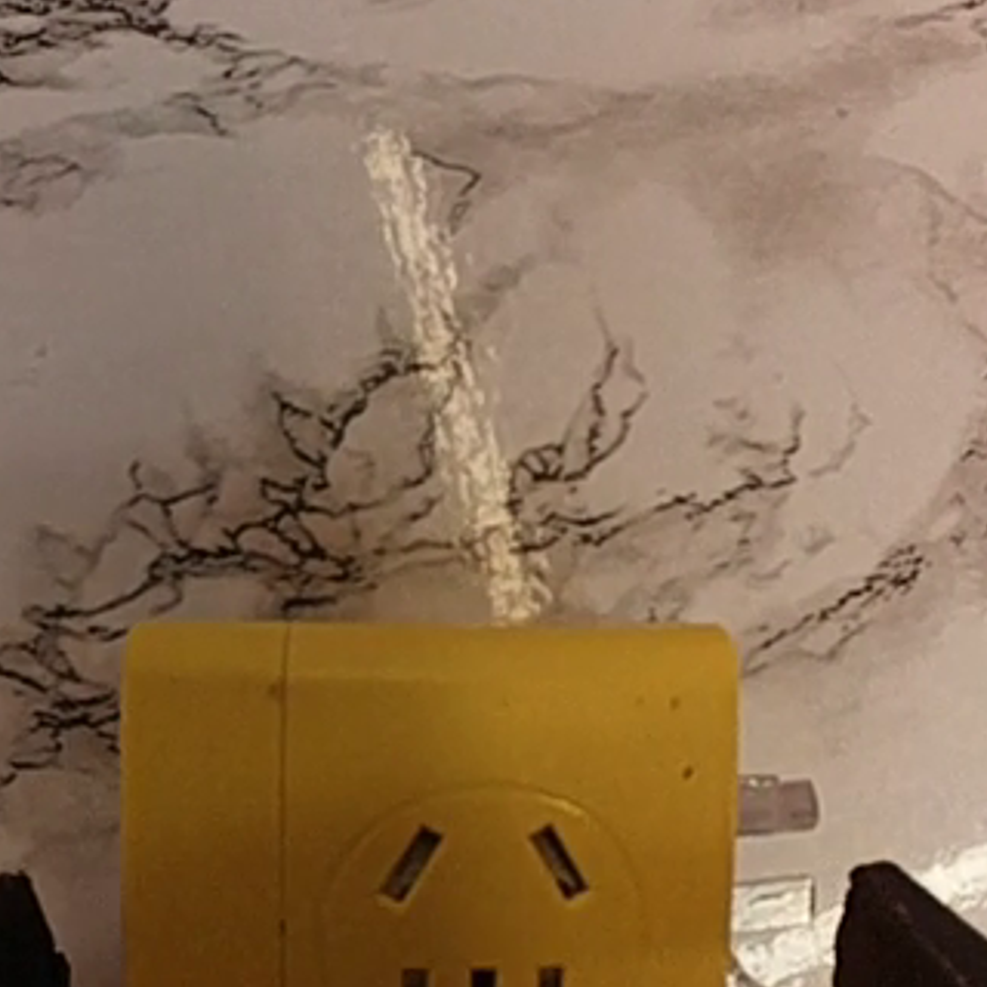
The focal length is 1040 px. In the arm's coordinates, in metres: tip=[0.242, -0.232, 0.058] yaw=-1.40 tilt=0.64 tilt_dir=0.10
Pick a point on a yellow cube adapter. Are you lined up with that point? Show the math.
Yellow cube adapter: at (421, 855)
Spot straight below the gripper: (445, 939)
Gap right in the picture ≈ -0.002 m
Gap up in the picture ≈ 0.011 m
Picture right, in the arm's axes = (cos(yaw), sin(yaw)) = (cos(-1.40), sin(-1.40)) = (0.170, -0.985)
Picture up, in the arm's axes = (-sin(yaw), cos(yaw)) = (0.985, 0.170)
Move = gap right × picture right + gap up × picture up = -0.002 × (0.170, -0.985) + 0.011 × (0.985, 0.170) = (0.010, 0.004) m
Goal = tip + move = (0.242, -0.232) + (0.010, 0.004) = (0.252, -0.228) m
Distance to move = √(0.010² + 0.004²) = 0.011 m
Lined up (within 0.02 m)? 0.011 < 0.02, so yes
